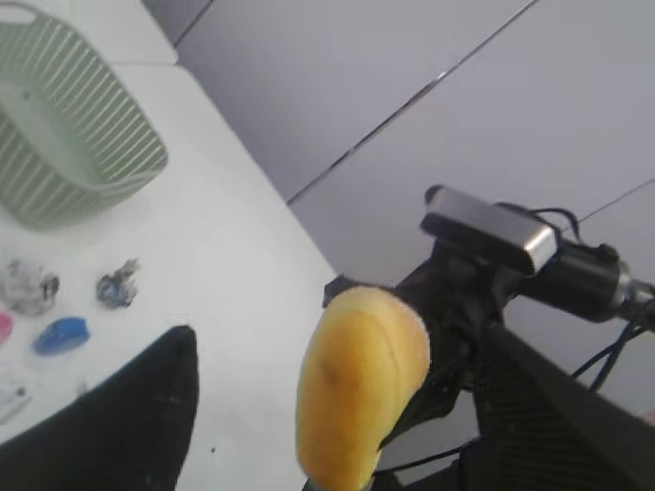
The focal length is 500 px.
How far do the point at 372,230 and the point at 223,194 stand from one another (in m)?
0.362

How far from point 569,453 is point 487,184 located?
34.84 inches

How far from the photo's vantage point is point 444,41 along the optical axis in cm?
86.7

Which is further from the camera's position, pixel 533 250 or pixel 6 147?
pixel 6 147

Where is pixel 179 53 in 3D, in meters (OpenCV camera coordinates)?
(-0.307, -0.362, 1.046)

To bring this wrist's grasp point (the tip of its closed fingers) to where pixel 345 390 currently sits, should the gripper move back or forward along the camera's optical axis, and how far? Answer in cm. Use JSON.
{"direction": "forward", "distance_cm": 8.9}

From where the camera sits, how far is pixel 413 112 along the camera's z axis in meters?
0.916

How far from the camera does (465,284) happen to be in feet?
1.088

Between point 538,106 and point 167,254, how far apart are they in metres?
0.640

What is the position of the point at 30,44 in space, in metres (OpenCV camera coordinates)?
(-0.326, -0.202, 0.555)

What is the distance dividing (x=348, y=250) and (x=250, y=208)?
1.035ft

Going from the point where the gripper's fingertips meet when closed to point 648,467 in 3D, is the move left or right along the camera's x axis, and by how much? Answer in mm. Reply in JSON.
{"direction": "right", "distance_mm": 39}

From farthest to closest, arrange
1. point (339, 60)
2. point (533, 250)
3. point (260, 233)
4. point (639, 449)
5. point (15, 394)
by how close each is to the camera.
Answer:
point (339, 60) → point (260, 233) → point (15, 394) → point (533, 250) → point (639, 449)

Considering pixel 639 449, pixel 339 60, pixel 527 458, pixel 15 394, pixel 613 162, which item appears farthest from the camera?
pixel 339 60

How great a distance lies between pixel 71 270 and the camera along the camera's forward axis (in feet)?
1.646

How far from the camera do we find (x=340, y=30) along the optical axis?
922mm

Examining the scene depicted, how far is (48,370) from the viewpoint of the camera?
0.433 metres

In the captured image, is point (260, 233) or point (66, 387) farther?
point (260, 233)

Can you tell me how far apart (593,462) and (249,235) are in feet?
2.289

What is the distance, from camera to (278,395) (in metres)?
0.618

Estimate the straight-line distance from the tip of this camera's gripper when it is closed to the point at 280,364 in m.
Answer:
0.553

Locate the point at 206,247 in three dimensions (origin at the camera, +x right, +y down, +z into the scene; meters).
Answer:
(-0.162, 0.024, 0.667)

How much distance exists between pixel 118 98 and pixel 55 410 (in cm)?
34.3

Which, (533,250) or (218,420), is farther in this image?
(218,420)

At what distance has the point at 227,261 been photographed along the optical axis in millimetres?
682

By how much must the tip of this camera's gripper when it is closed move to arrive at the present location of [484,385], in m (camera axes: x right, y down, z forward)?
(0.032, 0.003, -0.008)

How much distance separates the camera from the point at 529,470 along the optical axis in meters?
0.092
